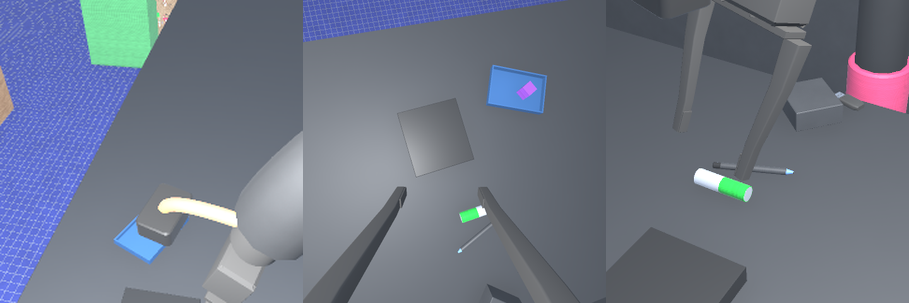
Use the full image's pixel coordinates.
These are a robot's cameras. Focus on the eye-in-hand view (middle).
The distance separating the battery at (472, 213) from the fingertips is 14.6 centimetres.
The distance separating the cube at (526, 90) from the fingertips is 25.7 centimetres.
The distance separating the tray at (510, 85) from the fingertips is 26.6 centimetres.
The distance separating the pen at (475, 237) from the fingertips is 18.3 centimetres.
The distance separating the box at (435, 137) from the fingertips is 13.1 centimetres.
